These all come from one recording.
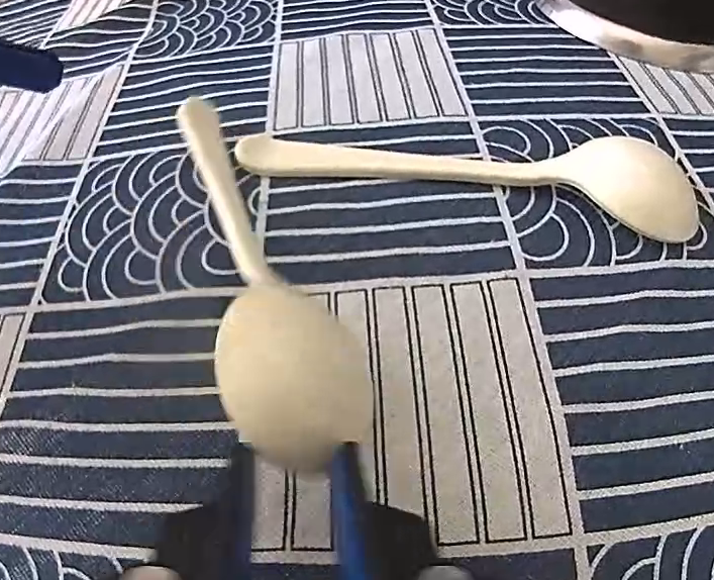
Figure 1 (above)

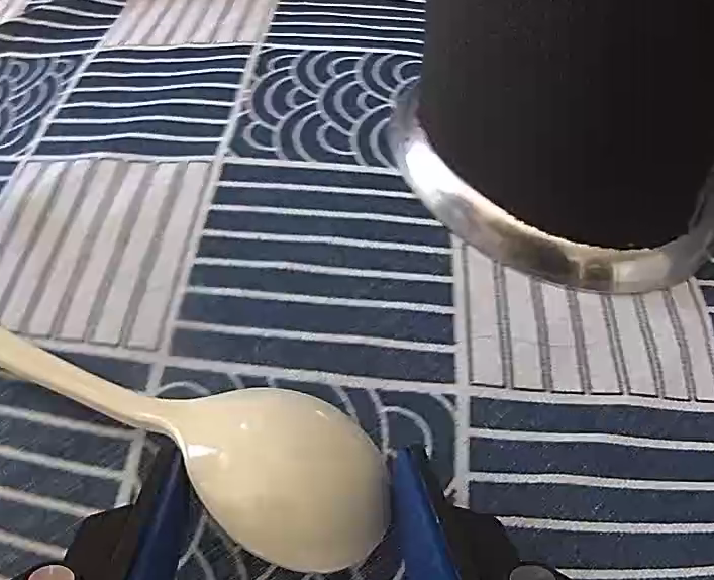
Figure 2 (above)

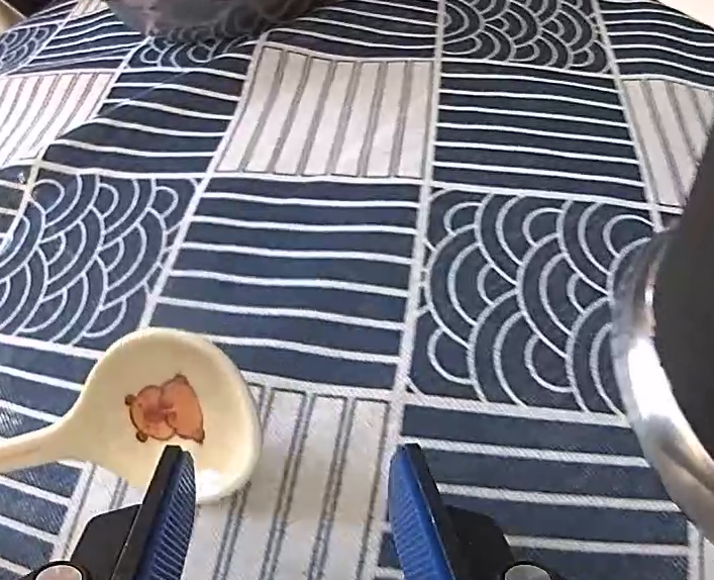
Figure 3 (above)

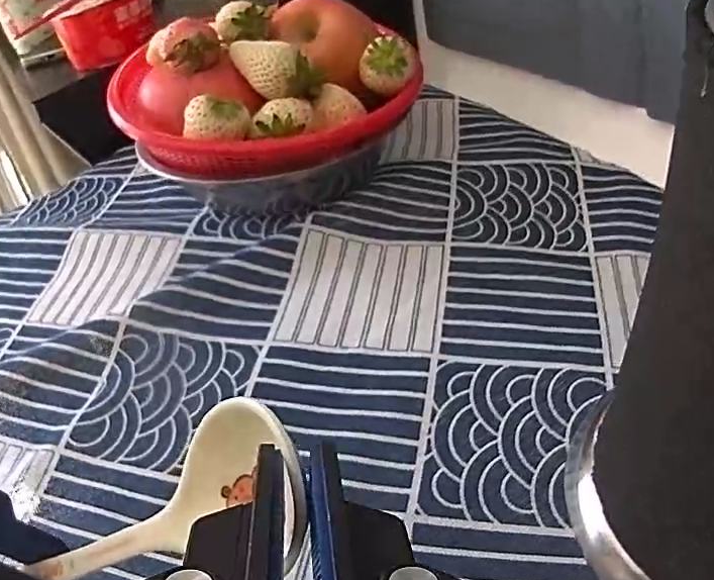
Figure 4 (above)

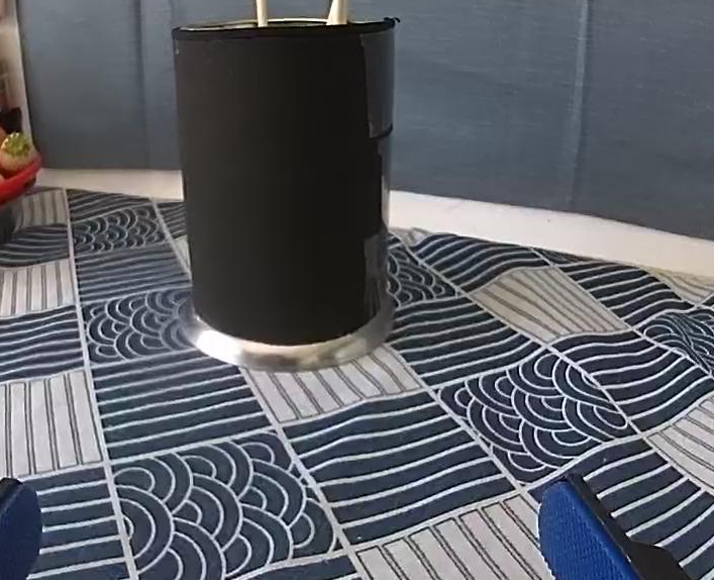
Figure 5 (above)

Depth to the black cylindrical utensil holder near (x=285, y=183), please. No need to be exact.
264 mm
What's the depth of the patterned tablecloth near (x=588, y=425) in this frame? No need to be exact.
260 mm
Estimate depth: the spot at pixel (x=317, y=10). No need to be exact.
474 mm
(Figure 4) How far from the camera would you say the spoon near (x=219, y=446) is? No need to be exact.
132 mm
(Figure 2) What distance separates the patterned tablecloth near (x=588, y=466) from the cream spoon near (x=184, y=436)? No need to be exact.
90 mm
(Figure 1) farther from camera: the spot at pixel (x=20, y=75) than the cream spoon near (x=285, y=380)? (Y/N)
Y
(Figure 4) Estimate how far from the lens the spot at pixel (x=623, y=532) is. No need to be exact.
171 mm
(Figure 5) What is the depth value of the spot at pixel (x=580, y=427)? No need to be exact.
260 mm
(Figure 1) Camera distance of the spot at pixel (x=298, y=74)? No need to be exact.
245 mm
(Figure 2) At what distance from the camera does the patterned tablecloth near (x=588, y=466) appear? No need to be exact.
132 mm
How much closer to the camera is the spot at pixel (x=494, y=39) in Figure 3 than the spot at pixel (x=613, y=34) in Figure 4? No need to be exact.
130 mm
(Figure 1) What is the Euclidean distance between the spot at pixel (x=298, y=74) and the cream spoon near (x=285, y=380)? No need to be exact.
162 mm
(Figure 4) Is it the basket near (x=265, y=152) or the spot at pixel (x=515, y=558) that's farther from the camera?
The basket near (x=265, y=152)
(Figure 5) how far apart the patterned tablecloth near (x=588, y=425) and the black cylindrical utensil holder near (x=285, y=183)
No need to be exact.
171 mm
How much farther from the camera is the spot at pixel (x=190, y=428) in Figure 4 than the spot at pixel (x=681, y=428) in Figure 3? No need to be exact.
114 mm
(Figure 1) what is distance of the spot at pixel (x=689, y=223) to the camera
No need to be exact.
166 mm
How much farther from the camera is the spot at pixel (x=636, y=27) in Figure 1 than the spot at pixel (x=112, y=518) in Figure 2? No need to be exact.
147 mm
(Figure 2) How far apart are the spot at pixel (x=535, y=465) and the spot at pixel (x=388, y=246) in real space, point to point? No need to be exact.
72 mm
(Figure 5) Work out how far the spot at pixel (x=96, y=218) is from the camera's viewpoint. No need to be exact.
475 mm
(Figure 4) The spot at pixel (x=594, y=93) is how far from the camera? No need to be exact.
416 mm
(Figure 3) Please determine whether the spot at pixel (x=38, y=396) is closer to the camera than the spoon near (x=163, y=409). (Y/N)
N
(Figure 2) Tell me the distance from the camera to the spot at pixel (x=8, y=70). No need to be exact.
235 mm
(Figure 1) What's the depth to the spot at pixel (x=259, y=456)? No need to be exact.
127 mm
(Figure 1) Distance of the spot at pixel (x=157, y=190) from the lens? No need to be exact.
205 mm
